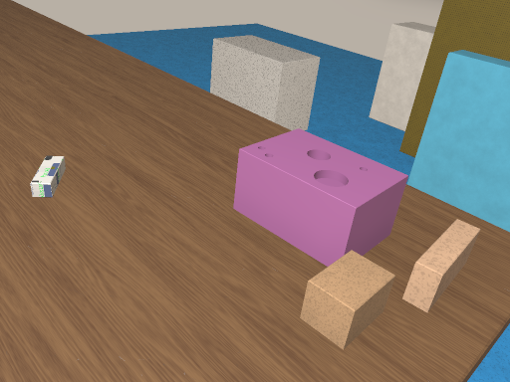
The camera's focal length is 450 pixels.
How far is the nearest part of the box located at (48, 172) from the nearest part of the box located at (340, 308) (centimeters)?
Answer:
30
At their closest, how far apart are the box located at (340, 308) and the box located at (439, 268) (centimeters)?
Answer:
3
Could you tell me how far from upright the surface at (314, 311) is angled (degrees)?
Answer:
0
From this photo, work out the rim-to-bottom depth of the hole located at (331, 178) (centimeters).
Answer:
1
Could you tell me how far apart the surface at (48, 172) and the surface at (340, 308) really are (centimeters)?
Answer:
35
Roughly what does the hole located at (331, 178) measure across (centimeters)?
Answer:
3
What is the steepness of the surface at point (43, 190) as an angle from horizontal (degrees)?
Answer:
90
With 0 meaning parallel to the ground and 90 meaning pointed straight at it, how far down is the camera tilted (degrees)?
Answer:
30
